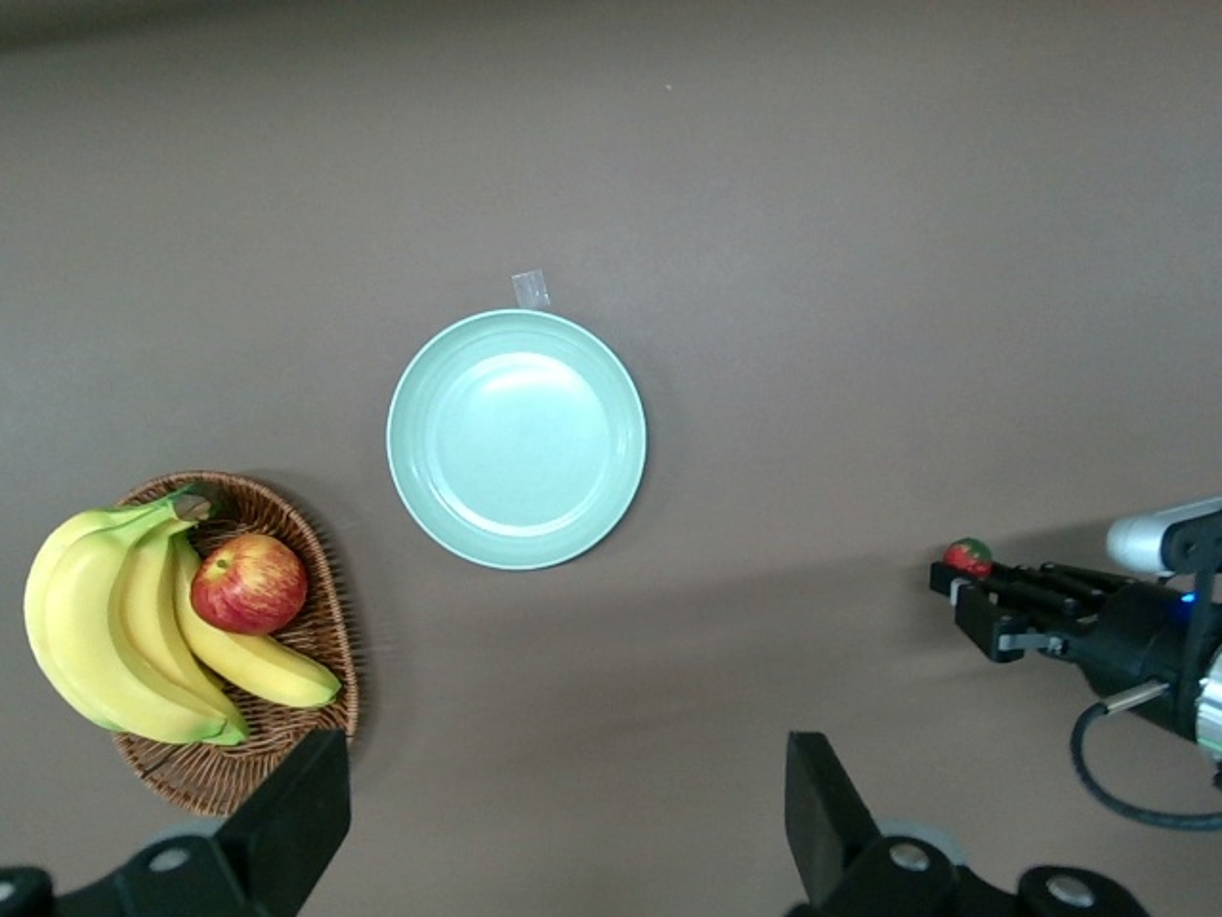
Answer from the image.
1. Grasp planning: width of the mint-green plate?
Approximately 7.8 in.
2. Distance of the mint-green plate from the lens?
Approximately 22.8 in.
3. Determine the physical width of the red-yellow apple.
Approximately 2.8 in.
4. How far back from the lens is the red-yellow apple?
Approximately 20.8 in.
